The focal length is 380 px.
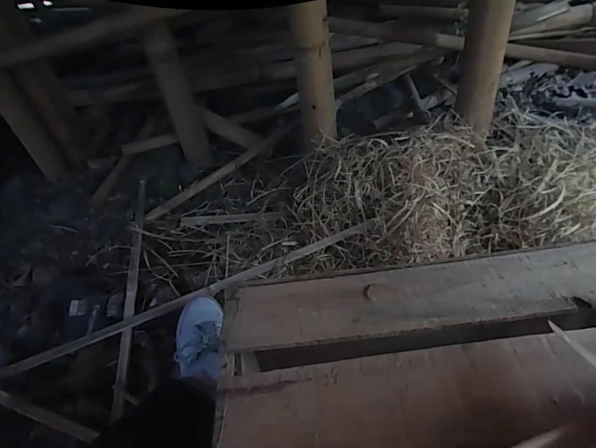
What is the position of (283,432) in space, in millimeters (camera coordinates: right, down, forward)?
(-12, 182, 333)

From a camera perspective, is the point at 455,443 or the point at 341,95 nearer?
the point at 455,443

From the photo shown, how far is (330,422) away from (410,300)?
0.16 meters

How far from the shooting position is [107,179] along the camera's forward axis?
125.7 centimetres

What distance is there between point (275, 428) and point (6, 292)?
0.93 m

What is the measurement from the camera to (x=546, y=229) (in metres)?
0.83

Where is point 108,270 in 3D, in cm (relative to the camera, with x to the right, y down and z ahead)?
(-50.7, 12.4, 101.6)

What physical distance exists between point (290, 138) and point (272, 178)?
317mm

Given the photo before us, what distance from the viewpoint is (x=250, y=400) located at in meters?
0.36

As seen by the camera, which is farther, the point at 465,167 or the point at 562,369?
the point at 465,167

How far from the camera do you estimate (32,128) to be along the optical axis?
3.907ft

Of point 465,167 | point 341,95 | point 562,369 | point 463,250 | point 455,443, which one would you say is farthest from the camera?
point 341,95

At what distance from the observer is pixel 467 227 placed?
909 millimetres

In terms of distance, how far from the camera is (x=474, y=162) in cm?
102.6

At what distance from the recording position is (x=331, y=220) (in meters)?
0.98

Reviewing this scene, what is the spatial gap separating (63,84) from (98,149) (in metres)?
0.24

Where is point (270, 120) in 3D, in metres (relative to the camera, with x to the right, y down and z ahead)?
(-0.100, -0.379, 1.393)

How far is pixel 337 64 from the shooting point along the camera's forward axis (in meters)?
1.42

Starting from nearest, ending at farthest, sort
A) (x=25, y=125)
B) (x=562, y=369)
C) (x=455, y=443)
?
(x=455, y=443), (x=562, y=369), (x=25, y=125)

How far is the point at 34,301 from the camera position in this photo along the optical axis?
36.43 inches

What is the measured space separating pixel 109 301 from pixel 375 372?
778 millimetres

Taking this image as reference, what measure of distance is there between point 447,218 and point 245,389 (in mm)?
684

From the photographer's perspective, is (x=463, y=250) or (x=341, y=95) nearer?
(x=463, y=250)
